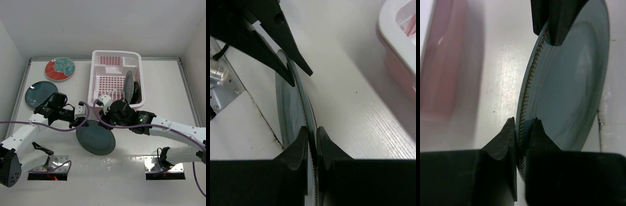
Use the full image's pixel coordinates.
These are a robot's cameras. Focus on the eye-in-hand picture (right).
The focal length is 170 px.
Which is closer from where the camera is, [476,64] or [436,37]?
[436,37]

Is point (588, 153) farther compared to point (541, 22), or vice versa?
point (541, 22)

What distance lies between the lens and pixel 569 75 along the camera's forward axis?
0.180m

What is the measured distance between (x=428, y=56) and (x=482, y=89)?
0.446ft

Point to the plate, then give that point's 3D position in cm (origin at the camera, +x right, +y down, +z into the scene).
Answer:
(571,85), at (5.6, -1.9, 18.9)

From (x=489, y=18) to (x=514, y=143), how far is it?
311mm

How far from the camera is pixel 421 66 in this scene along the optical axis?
157 mm

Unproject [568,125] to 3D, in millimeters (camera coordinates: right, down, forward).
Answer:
(57, 28, 206)

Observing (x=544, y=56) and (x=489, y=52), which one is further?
(x=489, y=52)

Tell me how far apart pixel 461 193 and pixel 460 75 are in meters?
0.303

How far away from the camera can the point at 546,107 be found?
0.513ft

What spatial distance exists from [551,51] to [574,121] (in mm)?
122

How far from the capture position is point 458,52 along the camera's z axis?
30.1 cm

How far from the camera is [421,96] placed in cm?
15.8

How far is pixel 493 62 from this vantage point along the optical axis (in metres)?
0.311

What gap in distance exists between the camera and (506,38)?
32.2 cm

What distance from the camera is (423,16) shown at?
165 mm

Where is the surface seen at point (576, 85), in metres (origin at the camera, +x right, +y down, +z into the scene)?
(0.064, -0.020, 0.198)
